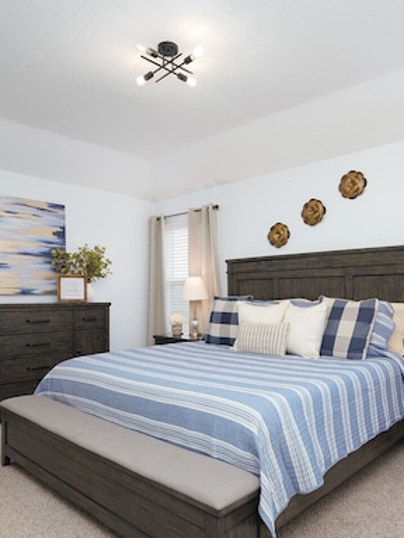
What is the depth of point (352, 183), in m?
3.796
